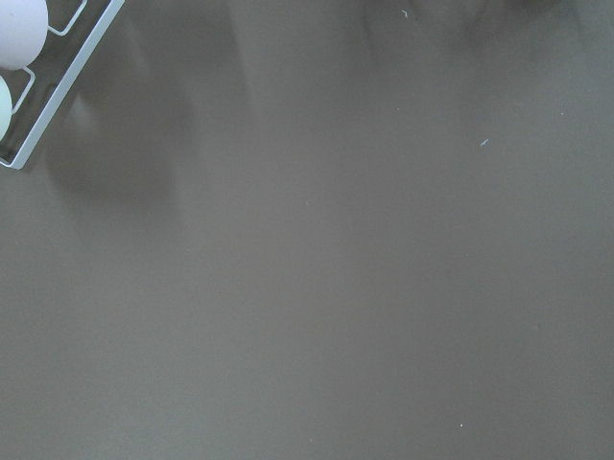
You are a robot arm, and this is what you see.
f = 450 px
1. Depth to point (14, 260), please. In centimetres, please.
about 41.4 cm
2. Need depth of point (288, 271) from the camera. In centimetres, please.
about 40.1 cm
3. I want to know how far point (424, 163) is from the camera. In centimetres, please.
about 39.7 cm
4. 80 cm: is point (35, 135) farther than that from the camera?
no
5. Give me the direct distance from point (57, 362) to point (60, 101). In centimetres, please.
about 24.3 cm
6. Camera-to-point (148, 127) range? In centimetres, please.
about 41.1 cm
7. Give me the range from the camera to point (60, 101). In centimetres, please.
about 41.5 cm
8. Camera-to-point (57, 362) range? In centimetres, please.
about 41.0 cm
